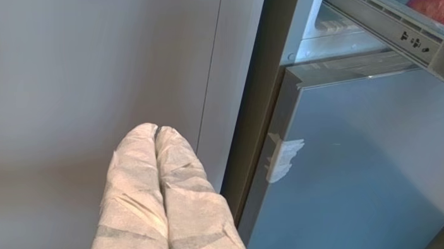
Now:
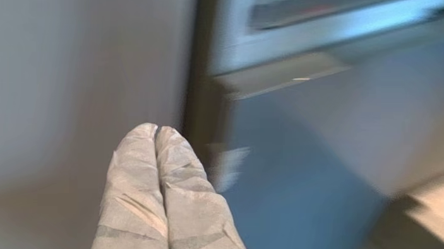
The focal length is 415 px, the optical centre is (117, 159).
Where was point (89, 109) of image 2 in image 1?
[153, 88]
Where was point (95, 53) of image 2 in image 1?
[165, 35]
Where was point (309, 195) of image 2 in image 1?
[363, 200]
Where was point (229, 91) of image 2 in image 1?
[291, 81]
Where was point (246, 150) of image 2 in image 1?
[300, 142]
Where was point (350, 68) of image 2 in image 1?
[418, 71]
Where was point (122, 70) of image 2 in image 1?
[189, 54]
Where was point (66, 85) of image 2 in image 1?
[135, 63]
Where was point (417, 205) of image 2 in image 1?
out of view
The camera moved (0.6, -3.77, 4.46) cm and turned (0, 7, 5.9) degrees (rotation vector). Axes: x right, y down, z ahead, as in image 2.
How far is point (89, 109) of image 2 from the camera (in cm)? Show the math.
Same point in image 1: (153, 88)
Lens distortion: small
Without the rotation = (153, 88) rotated by (0, -7, -5.9) degrees = (95, 87)
Disparity in y = 87 - 109 = -22 px
Pixels from centre = 87 - 159 = -72 px
Depth = (focal length * move down - pixels from centre * move ahead) / disparity = (415 * (-3.77) - (-72) * 4.46) / (-22) = (-1564.55 - (-321.12)) / (-22) = -1243.43 / (-22) = 56.5 cm
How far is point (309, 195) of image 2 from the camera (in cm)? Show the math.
Same point in image 1: (363, 200)
Lens distortion: small
Without the rotation = (363, 200) rotated by (0, -7, -5.9) degrees = (302, 176)
Disparity in y = 176 - 195 = -19 px
Pixels from centre = 176 - 159 = 17 px
Depth = (focal length * move down - pixels from centre * move ahead) / disparity = (415 * (-3.77) - 17 * 4.46) / (-19) = (-1564.55 - 75.82) / (-19) = -1640.37 / (-19) = 86.3 cm
